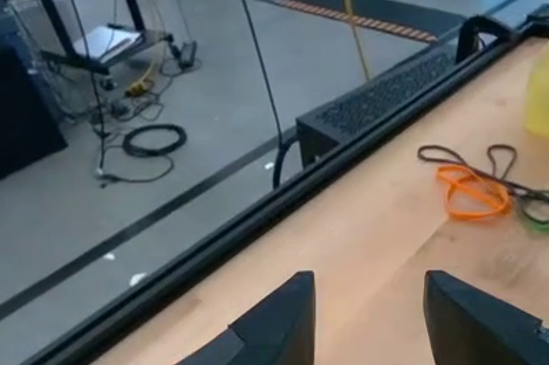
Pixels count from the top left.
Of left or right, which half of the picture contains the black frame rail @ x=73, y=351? Left
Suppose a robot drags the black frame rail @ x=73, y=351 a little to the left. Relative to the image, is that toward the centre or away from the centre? Away from the centre
